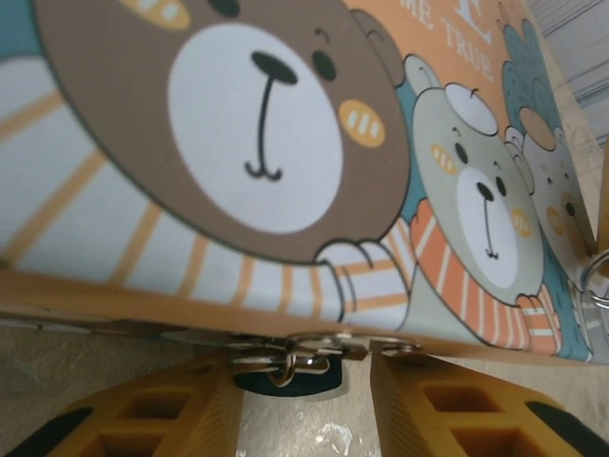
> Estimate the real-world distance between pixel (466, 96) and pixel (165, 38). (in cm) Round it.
7
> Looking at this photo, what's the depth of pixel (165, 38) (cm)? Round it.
4
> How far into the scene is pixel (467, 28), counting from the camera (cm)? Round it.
9
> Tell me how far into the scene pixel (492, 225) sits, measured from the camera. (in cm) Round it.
7
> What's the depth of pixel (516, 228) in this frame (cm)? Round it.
7
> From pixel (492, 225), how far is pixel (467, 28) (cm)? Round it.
5
